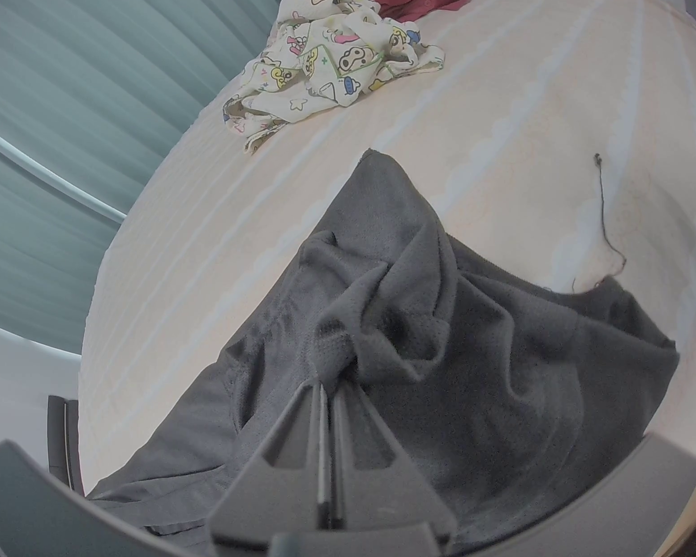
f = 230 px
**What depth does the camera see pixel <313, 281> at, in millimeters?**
141 mm from the camera.

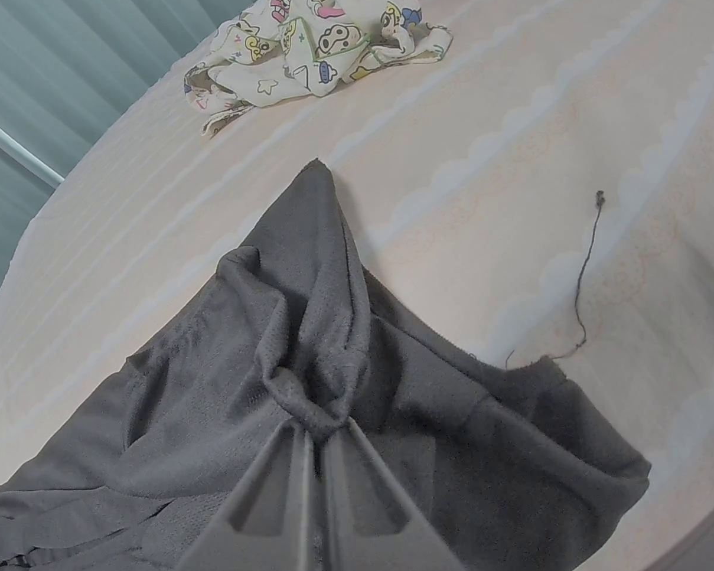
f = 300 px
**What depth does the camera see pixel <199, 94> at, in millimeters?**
294 mm from the camera.

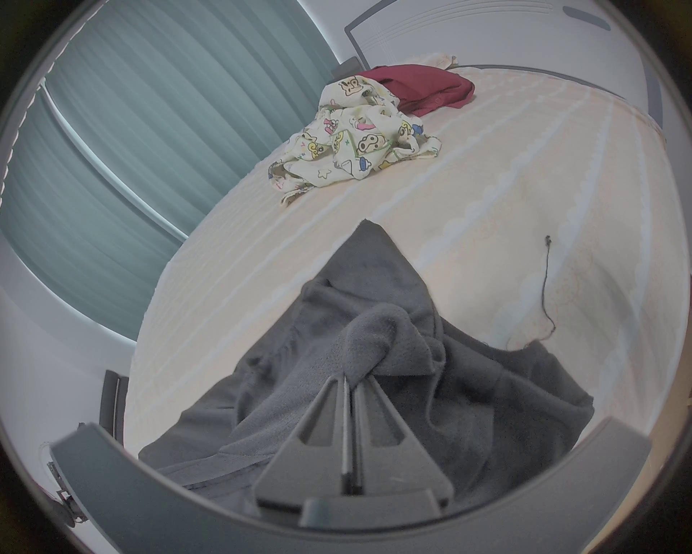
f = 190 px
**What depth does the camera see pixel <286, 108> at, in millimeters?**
1029 mm from the camera.

